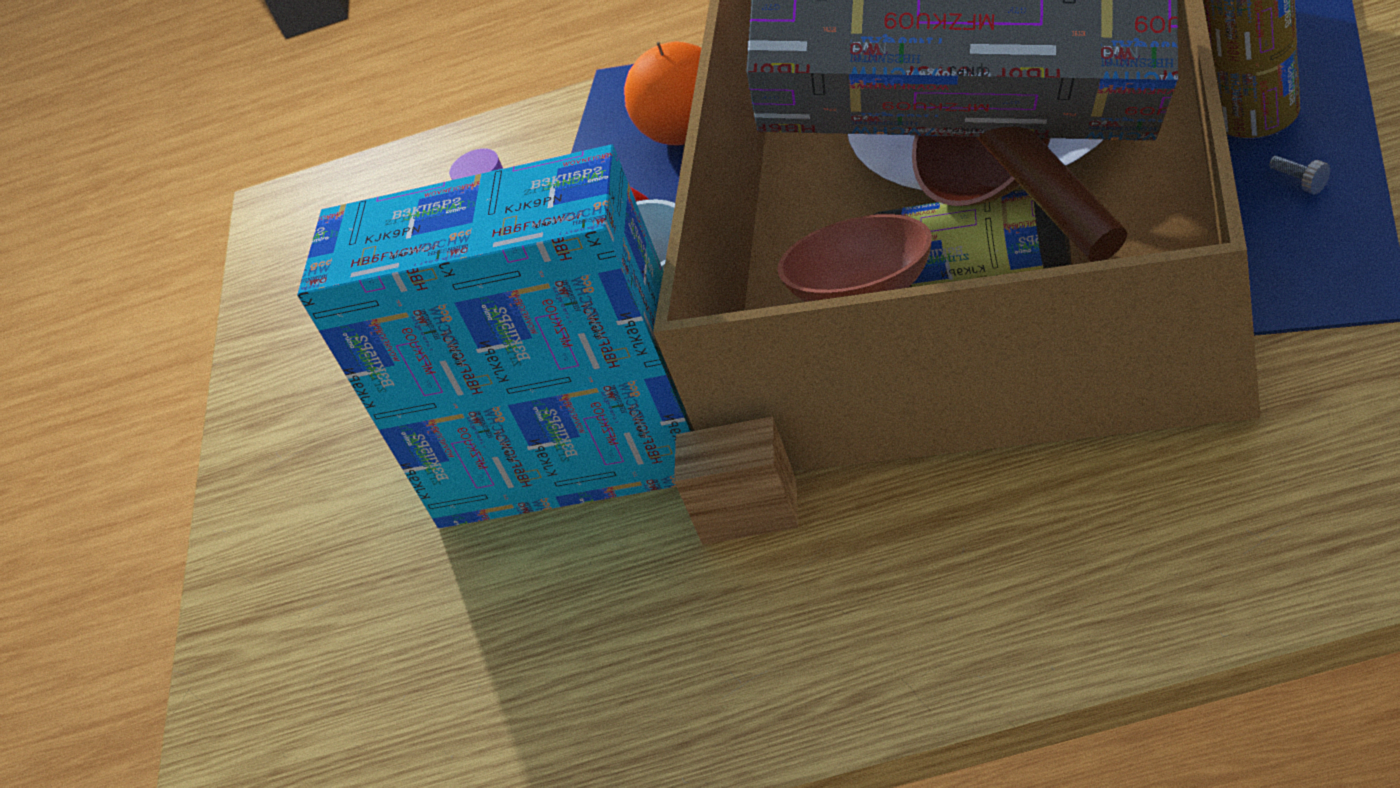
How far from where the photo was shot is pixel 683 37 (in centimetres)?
247.5

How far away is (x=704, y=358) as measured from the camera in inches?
36.07

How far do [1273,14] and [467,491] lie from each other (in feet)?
1.775

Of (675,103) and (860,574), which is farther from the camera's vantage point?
(675,103)

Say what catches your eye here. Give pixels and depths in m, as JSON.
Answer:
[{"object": "box", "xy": [504, 335], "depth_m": 0.913}, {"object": "bolt", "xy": [1308, 174], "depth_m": 1.000}]

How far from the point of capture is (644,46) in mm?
2487

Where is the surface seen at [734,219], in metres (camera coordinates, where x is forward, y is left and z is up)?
(1.081, -0.022, 0.110)

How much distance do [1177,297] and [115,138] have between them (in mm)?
2246

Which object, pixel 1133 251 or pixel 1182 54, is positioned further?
pixel 1182 54

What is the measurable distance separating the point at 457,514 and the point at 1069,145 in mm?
445

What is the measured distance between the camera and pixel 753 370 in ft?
3.015

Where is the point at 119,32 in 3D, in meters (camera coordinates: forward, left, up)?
(2.994, 1.009, 0.629)

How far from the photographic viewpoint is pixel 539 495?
1003 mm

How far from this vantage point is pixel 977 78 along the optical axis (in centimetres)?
90.0

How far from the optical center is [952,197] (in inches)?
39.78

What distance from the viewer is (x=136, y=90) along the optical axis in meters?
2.829

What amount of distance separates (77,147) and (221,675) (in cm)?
198.0

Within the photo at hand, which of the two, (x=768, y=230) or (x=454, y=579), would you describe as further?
(x=768, y=230)
